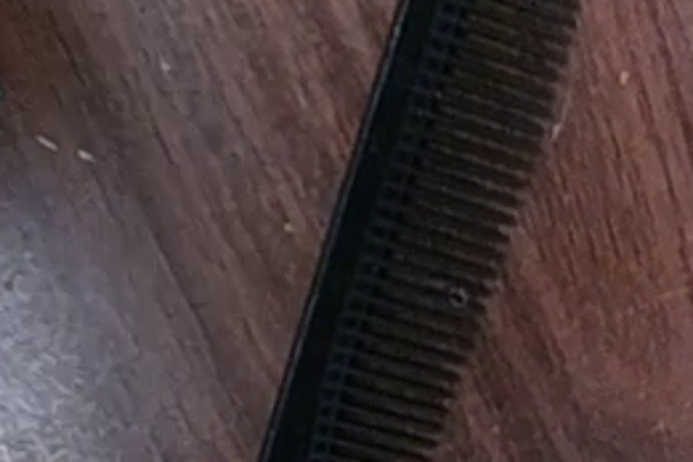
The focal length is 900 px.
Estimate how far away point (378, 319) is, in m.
0.129
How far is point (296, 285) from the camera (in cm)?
12.7
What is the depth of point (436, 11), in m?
0.120
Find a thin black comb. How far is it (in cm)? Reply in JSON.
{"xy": [476, 51], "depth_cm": 12.3}
